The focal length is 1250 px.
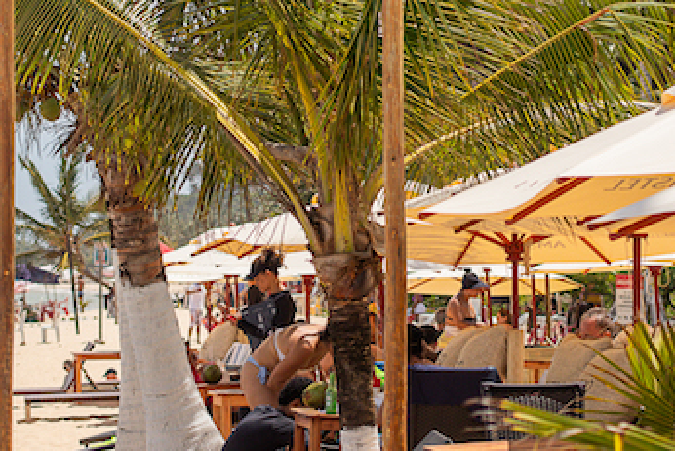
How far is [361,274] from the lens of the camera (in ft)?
26.0

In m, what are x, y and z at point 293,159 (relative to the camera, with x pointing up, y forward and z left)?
(0.43, 8.07, 0.28)

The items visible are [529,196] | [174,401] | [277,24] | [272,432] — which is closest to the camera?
[529,196]

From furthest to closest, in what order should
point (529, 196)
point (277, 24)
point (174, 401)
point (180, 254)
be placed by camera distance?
point (180, 254), point (174, 401), point (277, 24), point (529, 196)

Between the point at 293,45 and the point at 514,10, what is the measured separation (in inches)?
59.3

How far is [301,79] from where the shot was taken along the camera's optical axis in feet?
24.7

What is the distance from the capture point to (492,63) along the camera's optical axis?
26.3 ft

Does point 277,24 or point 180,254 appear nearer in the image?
point 277,24

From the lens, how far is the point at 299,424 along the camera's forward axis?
8.77 m

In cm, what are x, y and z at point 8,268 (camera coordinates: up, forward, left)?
(-20, 587, 152)

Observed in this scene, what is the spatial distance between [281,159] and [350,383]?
58.8 inches

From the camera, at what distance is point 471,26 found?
730 cm

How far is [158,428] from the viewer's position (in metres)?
10.6

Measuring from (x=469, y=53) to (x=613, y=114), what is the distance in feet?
4.24

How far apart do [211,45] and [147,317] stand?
3437 millimetres

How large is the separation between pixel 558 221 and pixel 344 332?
89.7 inches

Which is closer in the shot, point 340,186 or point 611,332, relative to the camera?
point 340,186

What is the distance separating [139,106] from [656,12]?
322 cm

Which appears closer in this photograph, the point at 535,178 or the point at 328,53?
the point at 535,178

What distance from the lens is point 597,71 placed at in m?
7.72

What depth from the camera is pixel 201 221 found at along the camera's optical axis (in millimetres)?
9899

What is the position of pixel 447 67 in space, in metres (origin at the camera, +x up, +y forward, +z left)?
(0.93, 7.33, -0.65)

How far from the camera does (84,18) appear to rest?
7.14 metres
